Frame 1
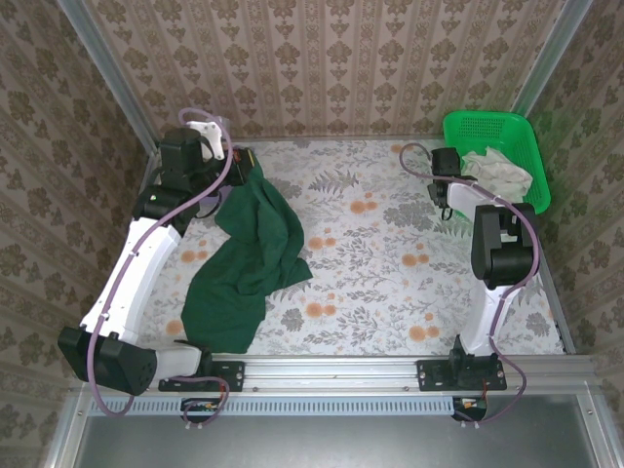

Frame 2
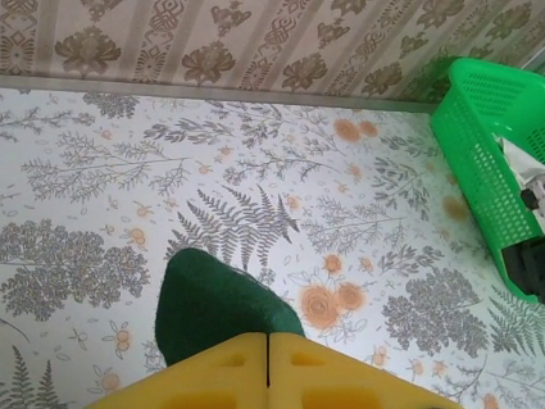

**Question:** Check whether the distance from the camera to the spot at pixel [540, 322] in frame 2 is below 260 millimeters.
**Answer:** No

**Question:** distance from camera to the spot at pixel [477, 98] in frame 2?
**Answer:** 770 millimeters

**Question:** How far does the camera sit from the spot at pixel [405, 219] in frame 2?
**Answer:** 637 millimeters

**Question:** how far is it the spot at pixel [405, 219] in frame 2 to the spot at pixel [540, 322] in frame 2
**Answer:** 213 millimeters

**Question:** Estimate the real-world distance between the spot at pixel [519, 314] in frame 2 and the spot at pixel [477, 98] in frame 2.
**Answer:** 330 millimeters

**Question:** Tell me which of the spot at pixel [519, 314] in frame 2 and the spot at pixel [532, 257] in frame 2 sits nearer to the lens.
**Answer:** The spot at pixel [532, 257] in frame 2

